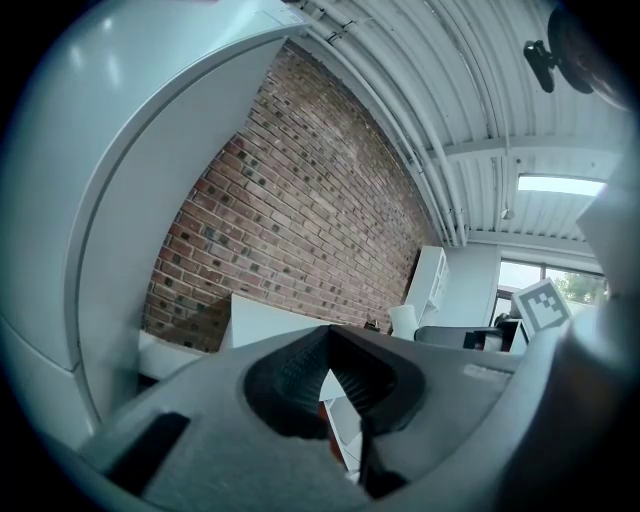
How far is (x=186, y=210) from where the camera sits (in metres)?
0.53

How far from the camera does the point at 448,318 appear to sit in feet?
6.56

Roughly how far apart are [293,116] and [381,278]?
1.48 m

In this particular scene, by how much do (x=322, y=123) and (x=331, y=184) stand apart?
45.3 cm

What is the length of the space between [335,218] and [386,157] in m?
0.92

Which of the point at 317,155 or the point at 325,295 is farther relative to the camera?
the point at 325,295

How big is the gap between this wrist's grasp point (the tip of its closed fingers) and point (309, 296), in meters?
0.89

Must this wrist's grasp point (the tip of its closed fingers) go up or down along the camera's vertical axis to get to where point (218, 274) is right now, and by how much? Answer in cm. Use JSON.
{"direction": "down", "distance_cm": 4.9}

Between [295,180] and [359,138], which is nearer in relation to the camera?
[295,180]

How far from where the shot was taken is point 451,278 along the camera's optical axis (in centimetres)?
222.6

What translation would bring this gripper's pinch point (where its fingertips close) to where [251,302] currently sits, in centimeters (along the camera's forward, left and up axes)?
(60.4, 38.6, -20.0)

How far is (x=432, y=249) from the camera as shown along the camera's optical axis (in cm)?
165.7

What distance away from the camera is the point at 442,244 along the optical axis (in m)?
2.55

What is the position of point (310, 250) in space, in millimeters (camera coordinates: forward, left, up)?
(926, 88, 19)

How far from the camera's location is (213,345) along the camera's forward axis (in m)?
0.64

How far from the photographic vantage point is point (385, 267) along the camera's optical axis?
141.8 centimetres

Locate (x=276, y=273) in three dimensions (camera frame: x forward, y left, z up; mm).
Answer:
(819, 271, -112)

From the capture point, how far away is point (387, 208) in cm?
133.4

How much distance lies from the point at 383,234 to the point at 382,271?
0.35m

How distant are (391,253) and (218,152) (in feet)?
5.13

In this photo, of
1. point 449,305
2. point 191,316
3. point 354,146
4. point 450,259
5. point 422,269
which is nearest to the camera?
point 191,316

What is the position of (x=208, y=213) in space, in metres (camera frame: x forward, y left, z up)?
(0.589, 0.541, 0.187)

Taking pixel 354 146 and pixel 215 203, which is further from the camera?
pixel 354 146

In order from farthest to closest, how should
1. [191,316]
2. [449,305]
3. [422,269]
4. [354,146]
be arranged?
[449,305]
[422,269]
[354,146]
[191,316]

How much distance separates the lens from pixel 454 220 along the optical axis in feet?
6.19

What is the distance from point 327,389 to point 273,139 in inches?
43.96

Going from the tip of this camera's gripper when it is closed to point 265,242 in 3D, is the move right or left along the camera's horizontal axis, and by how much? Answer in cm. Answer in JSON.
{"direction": "left", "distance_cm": 32.1}
